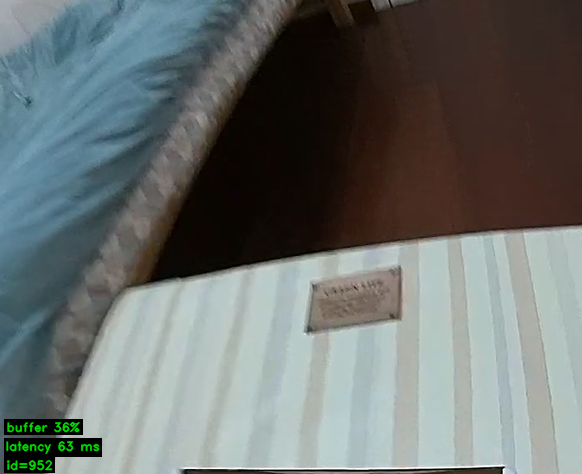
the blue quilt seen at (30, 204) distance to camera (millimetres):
562
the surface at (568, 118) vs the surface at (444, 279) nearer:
surface at (444, 279)
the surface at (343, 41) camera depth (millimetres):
2042
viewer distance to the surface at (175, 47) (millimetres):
864
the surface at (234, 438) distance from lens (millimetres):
340
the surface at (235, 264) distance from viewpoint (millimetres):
1257
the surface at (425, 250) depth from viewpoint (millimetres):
384
